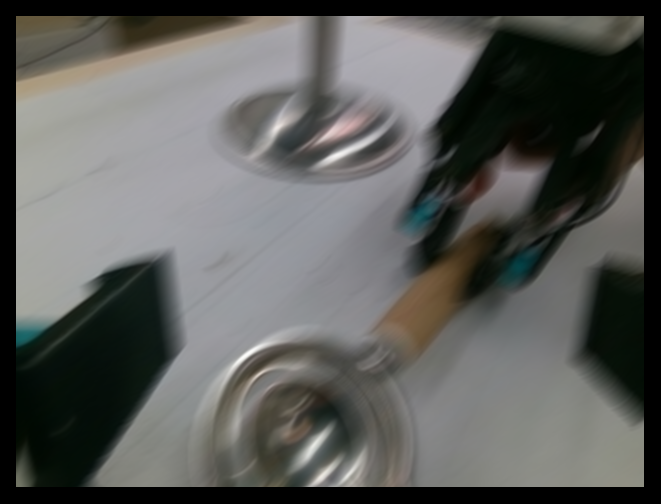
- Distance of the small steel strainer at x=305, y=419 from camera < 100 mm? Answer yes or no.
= no
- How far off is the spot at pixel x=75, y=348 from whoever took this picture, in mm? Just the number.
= 62
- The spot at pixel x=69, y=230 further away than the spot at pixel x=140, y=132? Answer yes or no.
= no
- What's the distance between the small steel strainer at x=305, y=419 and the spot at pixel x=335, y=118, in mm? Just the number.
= 247
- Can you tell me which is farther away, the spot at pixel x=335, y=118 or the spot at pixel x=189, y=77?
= spot at pixel x=189, y=77
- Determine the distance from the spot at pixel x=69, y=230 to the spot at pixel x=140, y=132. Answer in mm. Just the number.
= 113
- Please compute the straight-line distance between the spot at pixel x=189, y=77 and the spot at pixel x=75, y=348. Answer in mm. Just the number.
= 386
